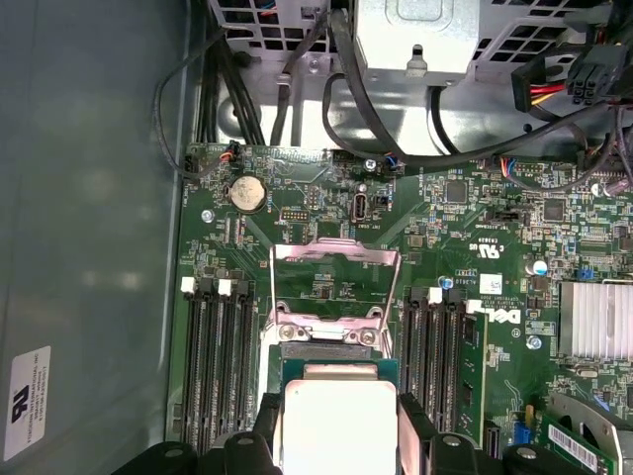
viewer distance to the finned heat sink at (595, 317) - 217 millimeters
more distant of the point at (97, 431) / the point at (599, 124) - The point at (599, 124)
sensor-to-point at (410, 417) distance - 126 millimeters
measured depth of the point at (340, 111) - 249 millimeters
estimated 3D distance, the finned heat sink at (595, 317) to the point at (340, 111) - 192 millimeters
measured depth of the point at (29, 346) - 118 millimeters
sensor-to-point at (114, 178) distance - 159 millimeters
